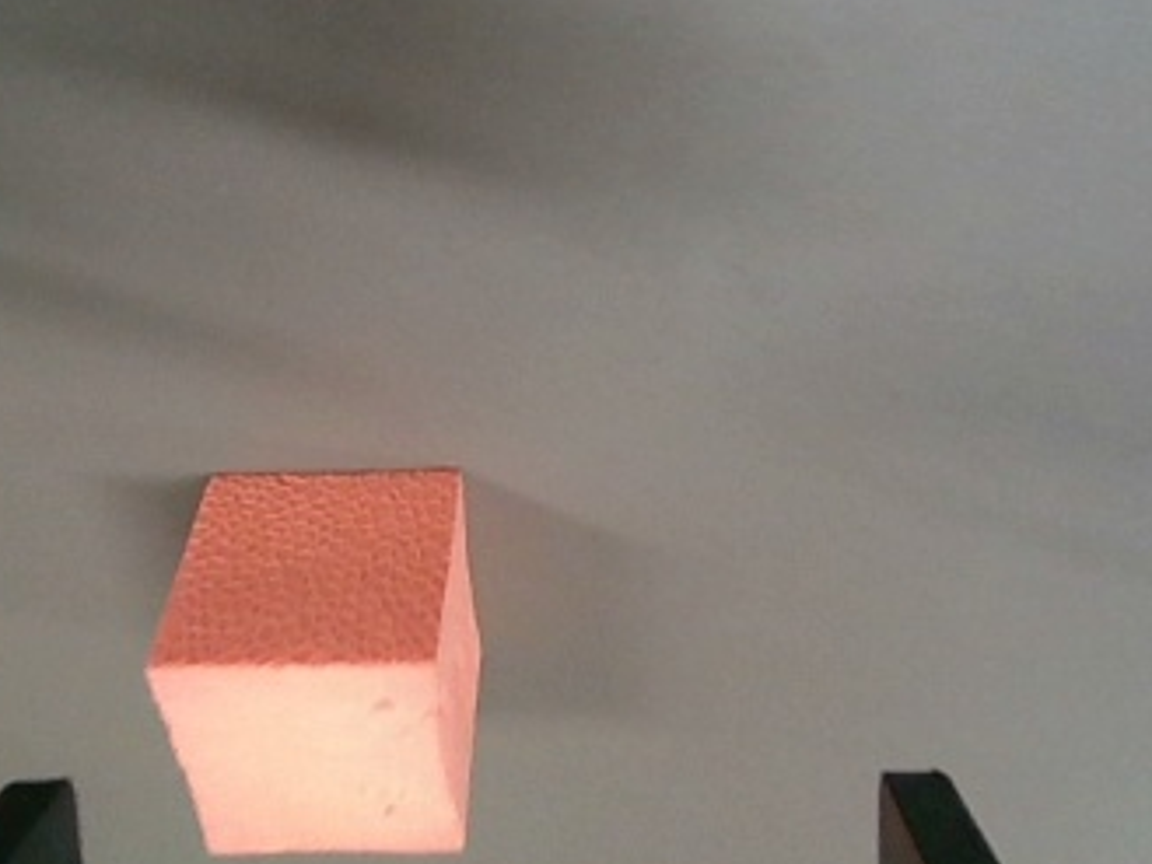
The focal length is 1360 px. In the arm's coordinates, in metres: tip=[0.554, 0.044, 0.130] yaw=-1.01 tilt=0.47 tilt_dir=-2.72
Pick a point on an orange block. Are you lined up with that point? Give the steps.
Orange block: pixel (309, 669)
Where the gripper would land: (556, 243)
Offset right in the picture ≈ -0.045 m
Offset up in the picture ≈ -0.065 m
Picture right, in the arm's axes = (cos(yaw), sin(yaw)) = (cos(-1.01), sin(-1.01)) = (0.532, -0.847)
Picture up, in the arm's axes = (-sin(yaw), cos(yaw)) = (0.847, 0.532)
Move = offset right × picture right + offset up × picture up = -0.045 × (0.532, -0.847) + (-0.065) × (0.847, 0.532) = (-0.079, 0.004) m
New position = tip + move = (0.554, 0.044) + (-0.079, 0.004) = (0.475, 0.048) m
Distance to move = √((-0.079)² + 0.004²) = 0.079 m
Lined up (within 0.02 m)? 0.079 ≥ 0.02, so no
